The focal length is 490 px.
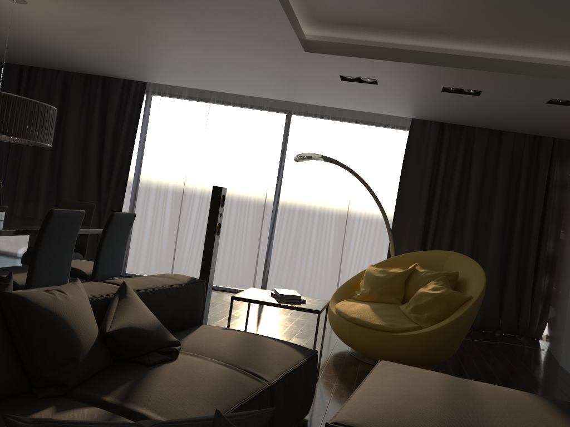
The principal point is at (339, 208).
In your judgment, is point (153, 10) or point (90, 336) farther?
point (153, 10)

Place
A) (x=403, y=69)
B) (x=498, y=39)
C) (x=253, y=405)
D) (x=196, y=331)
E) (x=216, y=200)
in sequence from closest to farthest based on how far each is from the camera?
(x=253, y=405)
(x=196, y=331)
(x=216, y=200)
(x=498, y=39)
(x=403, y=69)

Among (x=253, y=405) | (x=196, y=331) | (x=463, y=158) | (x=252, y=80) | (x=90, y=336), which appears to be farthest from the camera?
(x=463, y=158)

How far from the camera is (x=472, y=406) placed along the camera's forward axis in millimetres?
2123

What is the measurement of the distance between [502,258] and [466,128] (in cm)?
170

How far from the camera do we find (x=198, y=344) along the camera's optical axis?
2.46 meters

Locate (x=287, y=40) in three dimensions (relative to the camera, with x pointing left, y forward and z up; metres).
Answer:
(0.40, 3.86, 1.33)

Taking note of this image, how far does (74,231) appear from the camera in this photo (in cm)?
346

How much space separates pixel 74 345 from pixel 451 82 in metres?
3.61

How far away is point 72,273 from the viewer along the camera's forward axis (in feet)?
12.6

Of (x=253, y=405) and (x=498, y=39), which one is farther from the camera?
(x=498, y=39)

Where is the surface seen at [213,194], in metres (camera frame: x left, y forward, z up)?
(0.88, 3.45, 0.10)

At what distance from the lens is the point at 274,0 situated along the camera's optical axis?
3.15 metres

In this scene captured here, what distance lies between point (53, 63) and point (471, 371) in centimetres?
573

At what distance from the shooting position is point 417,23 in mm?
3649

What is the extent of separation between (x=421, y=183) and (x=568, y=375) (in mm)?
2635

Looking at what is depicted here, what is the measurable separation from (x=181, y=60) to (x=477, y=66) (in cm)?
286

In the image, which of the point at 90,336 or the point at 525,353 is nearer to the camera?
the point at 90,336

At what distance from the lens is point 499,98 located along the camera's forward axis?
181 inches

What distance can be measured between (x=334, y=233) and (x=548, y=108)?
3.01 metres

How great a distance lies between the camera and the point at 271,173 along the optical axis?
6461 millimetres

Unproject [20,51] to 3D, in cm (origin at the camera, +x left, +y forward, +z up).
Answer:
(354, 544, 175)

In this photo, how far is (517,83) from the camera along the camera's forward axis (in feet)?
13.5
